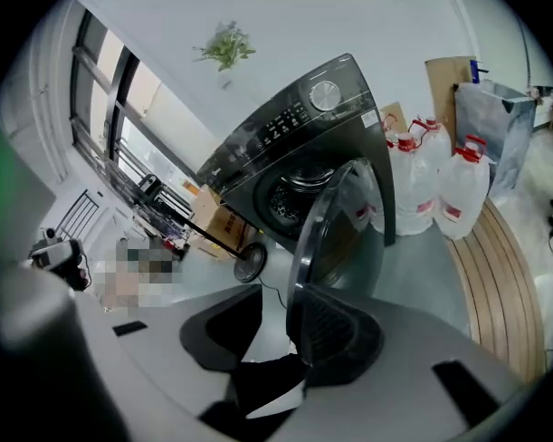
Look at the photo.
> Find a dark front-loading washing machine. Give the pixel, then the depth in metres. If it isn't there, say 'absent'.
286,151, 0.34 m
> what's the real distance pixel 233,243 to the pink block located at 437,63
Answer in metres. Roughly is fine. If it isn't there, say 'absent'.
absent
